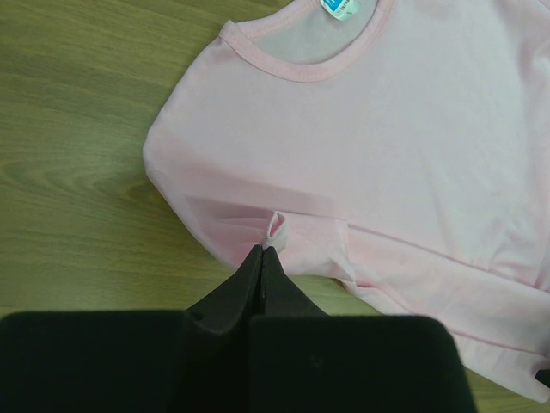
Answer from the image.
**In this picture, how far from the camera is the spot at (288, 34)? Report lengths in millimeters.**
269

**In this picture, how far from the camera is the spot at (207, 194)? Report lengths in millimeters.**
248

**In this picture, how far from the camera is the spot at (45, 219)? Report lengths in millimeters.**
219

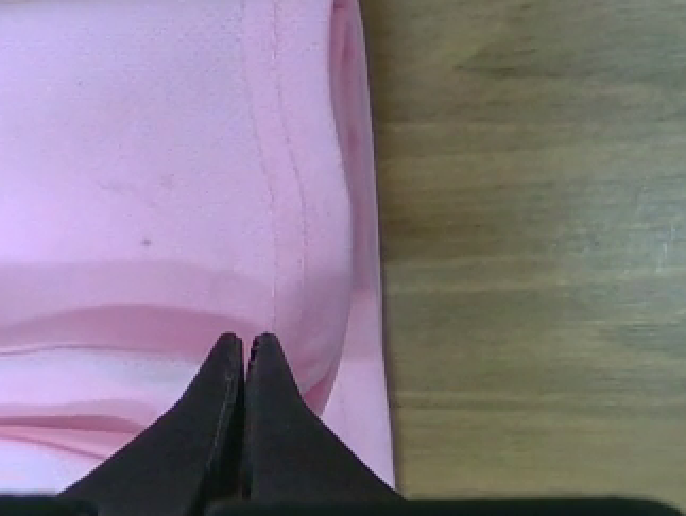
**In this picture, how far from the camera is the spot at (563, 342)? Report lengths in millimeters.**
180

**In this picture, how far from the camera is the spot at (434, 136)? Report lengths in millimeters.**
167

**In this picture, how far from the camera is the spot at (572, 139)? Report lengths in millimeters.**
163

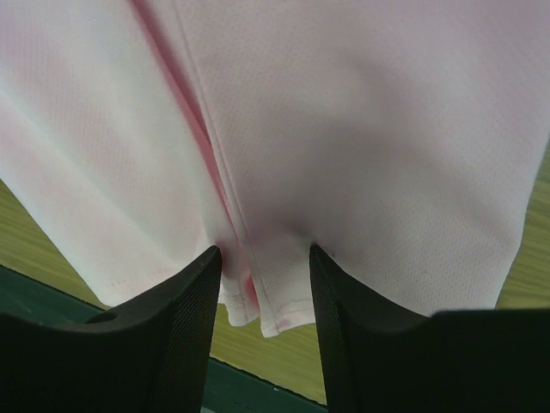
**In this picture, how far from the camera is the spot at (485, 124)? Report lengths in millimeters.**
101

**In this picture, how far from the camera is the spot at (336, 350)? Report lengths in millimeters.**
82

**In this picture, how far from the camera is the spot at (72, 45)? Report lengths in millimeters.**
127

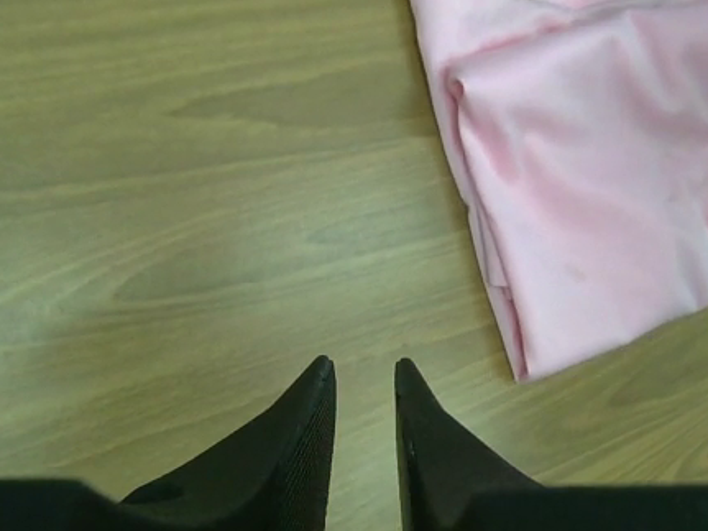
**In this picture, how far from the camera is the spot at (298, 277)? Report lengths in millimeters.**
325

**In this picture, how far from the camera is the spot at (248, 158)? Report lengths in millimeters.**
322

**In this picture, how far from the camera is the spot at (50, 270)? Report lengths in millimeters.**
284

